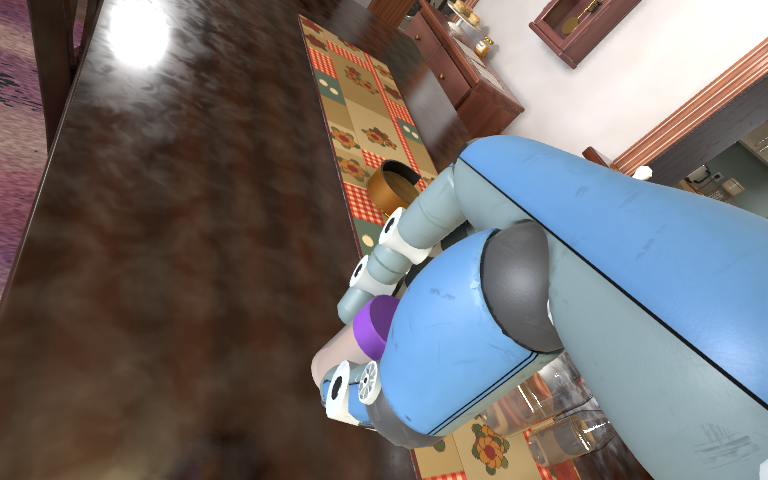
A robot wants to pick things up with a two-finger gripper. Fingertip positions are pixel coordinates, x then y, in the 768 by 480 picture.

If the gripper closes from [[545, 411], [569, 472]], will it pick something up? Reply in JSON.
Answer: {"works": true}

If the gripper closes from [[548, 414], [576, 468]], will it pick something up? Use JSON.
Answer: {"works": true}

